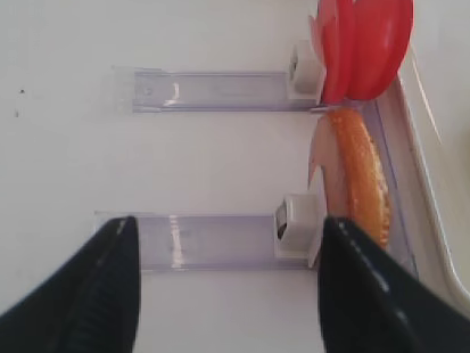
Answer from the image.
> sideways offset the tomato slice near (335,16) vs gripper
About 6.7 cm right, I think.
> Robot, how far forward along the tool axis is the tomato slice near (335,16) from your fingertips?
Still 23.4 cm.
